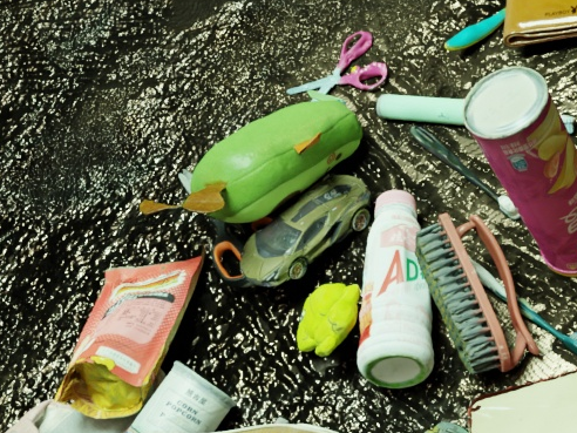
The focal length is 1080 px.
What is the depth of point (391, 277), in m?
0.97
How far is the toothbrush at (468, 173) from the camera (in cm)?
107.0
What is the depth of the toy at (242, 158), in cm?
109.3
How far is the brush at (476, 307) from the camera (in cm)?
94.5
